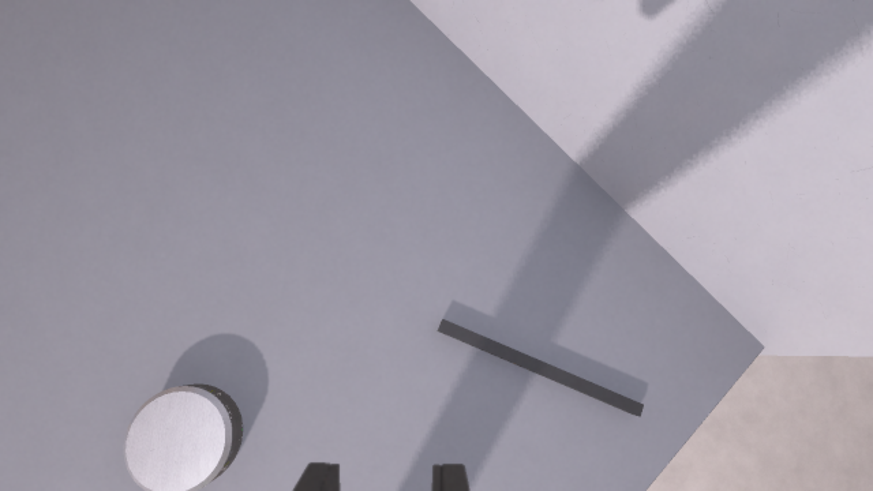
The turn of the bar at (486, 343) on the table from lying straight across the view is 23 degrees.
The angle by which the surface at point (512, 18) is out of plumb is 0 degrees.
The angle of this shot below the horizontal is 76 degrees.
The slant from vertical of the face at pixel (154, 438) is 90 degrees.
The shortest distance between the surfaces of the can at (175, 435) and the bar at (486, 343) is 7.5 inches.
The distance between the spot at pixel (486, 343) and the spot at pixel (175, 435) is 10.7 inches.
